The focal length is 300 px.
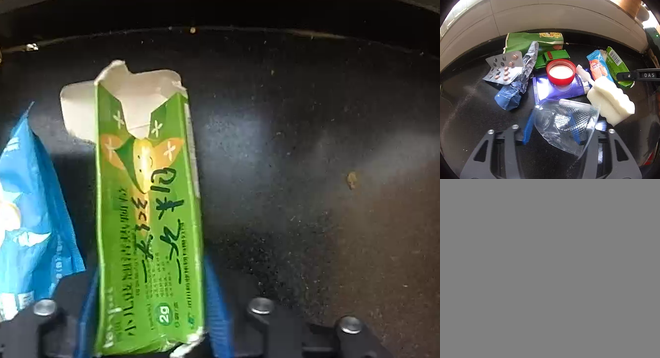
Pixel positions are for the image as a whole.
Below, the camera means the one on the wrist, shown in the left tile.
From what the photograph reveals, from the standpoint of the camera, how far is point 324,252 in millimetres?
138

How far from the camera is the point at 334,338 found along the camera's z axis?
0.240ft

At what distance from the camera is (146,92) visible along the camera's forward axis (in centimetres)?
13.8

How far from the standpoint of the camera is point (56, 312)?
6.6 centimetres

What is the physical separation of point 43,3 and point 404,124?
0.226 meters

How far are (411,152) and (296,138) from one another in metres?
0.071

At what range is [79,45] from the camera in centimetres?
17.2

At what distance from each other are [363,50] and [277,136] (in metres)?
0.084

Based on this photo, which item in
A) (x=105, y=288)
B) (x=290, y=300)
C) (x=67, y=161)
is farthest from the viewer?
(x=67, y=161)

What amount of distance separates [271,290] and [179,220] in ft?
0.190

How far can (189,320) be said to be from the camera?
101 mm

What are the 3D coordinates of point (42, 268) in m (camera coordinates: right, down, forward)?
(-0.077, 0.041, 0.113)

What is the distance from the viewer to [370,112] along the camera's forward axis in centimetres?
15.3

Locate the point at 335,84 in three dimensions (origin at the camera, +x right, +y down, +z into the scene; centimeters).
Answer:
(6.8, -5.1, 15.7)

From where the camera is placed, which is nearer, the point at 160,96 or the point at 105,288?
the point at 105,288

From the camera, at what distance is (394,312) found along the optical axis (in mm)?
128

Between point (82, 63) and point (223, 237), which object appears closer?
point (223, 237)

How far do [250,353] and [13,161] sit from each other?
124mm

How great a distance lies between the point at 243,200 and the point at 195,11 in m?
0.109

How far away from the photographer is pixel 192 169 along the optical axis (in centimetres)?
12.2

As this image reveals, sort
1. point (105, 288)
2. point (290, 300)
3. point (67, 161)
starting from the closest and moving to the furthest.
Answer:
point (105, 288) < point (290, 300) < point (67, 161)

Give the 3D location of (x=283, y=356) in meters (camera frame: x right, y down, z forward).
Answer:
(0.017, 0.041, 0.062)

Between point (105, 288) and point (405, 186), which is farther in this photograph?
point (405, 186)
